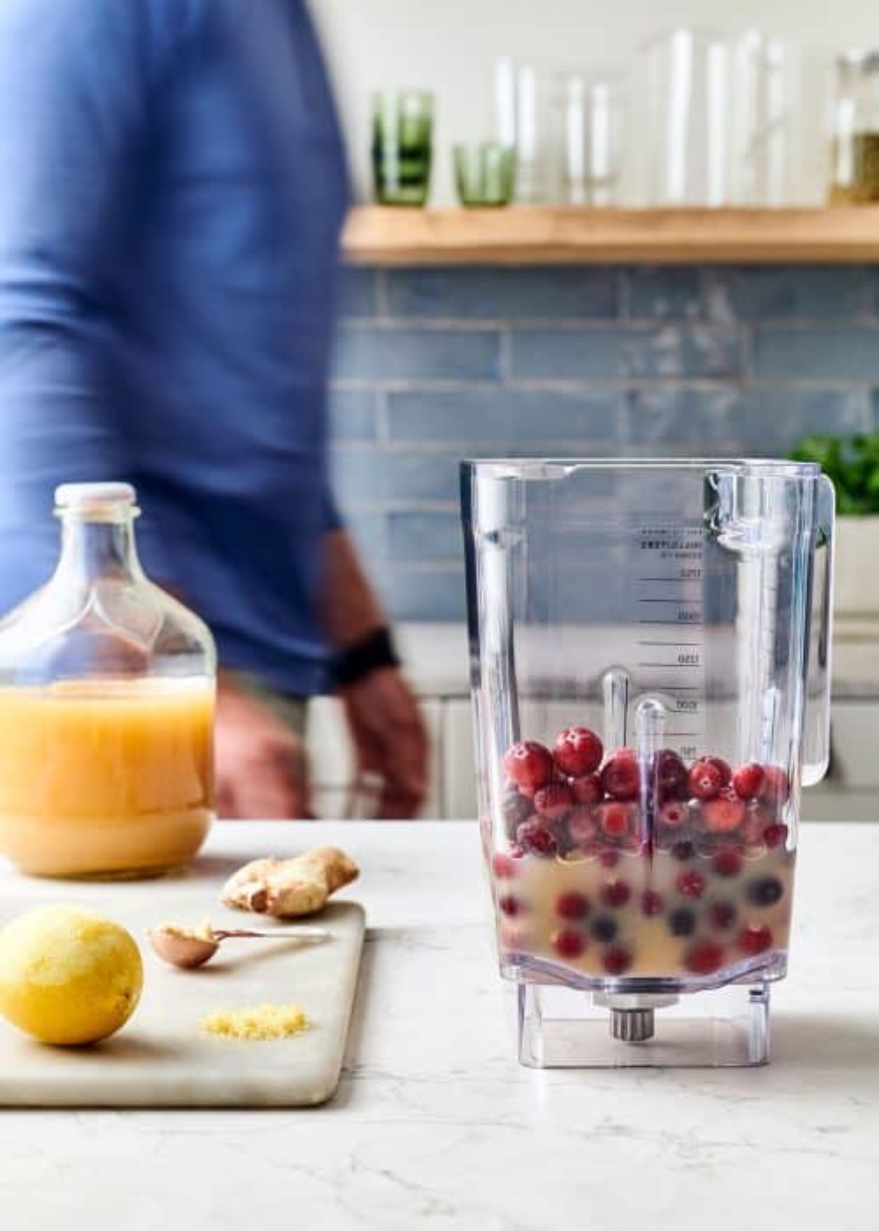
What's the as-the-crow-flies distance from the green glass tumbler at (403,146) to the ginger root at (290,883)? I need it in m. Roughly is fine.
~1.42 m
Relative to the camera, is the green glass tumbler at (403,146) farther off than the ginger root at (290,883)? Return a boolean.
true
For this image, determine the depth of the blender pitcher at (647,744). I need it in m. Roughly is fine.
~1.14 m
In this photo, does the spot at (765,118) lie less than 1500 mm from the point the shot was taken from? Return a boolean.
false
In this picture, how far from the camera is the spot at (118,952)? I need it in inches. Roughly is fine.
~44 in
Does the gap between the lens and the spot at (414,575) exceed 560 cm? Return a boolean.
false
